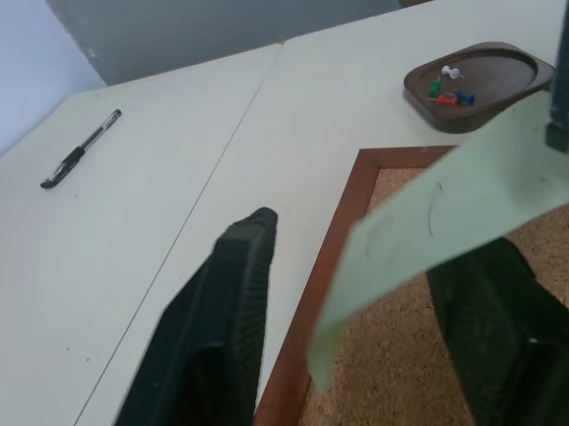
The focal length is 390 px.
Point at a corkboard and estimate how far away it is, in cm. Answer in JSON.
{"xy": [395, 377], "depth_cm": 14.7}
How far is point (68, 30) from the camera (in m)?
0.673
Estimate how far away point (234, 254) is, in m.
0.075
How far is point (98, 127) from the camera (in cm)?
48.1
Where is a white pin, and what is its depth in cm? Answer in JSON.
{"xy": [454, 72], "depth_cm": 29.0}
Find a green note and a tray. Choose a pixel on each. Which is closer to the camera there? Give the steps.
Green note: pixel (502, 179), depth ≈ 6.7 cm
Tray: pixel (502, 74), depth ≈ 27.6 cm
Depths: 6.7 < 27.6
Closer to the camera: green note
